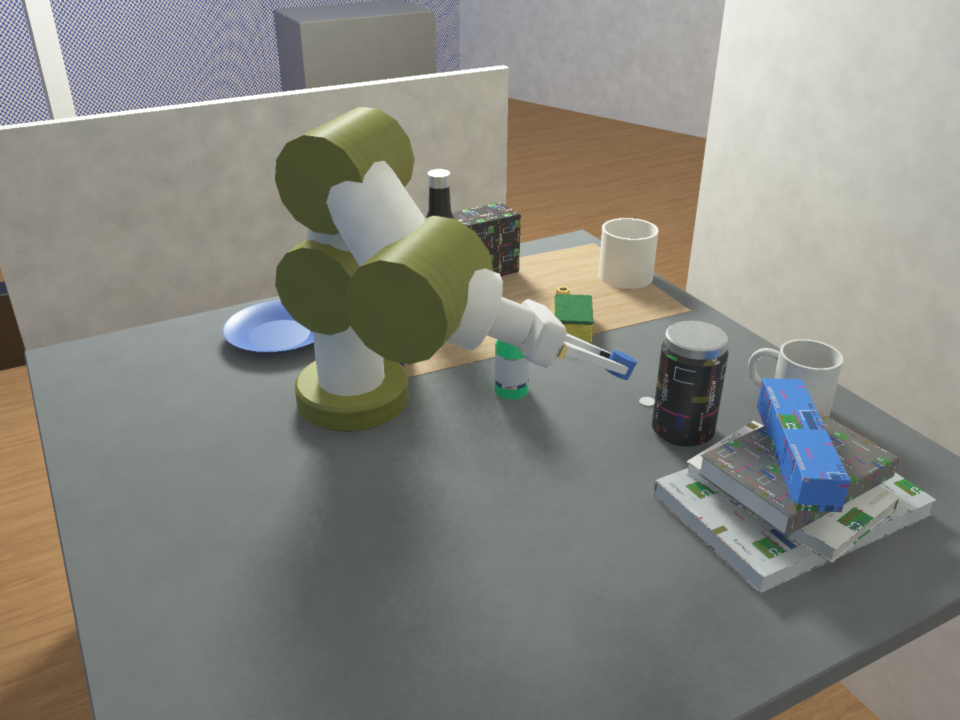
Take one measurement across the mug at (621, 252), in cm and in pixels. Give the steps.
Real size ≈ 8.8 cm
Edges: (600, 251), (655, 255)
Apparent size = √((655 − 600)² + (255 − 251)²) = 55 px
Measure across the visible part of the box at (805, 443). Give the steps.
Real size ≈ 5.5 cm
Edges: (775, 454), (828, 435)
Apparent size = √((828 − 775)² + (454 − 435)²) = 56 px
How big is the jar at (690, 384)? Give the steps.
Real size ≈ 14.9 cm
Edges: (683, 445), (698, 321)
Apparent size = √((698 − 683)² + (445 − 321)²) = 125 px
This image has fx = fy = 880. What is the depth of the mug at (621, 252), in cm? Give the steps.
Distance from the camera = focal length × real size ÷ apparent size = 880 × 8.8 ÷ 55 = 140.8 cm
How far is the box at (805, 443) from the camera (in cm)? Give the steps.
Distance from the camera = focal length × real size ÷ apparent size = 880 × 5.5 ÷ 56 = 86.4 cm
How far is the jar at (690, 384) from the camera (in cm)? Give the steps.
Distance from the camera = focal length × real size ÷ apparent size = 880 × 14.9 ÷ 125 = 104.9 cm
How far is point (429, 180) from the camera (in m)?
1.211
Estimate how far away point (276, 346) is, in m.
1.257
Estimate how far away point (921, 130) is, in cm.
129.9
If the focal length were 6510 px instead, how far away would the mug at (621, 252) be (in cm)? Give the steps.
Distance from the camera = focal length × real size ÷ apparent size = 6510 × 8.8 ÷ 55 = 1041.6 cm
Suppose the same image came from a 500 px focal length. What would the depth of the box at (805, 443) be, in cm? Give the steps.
Distance from the camera = focal length × real size ÷ apparent size = 500 × 5.5 ÷ 56 = 49.1 cm
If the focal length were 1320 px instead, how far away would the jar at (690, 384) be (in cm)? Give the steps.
Distance from the camera = focal length × real size ÷ apparent size = 1320 × 14.9 ÷ 125 = 157.3 cm
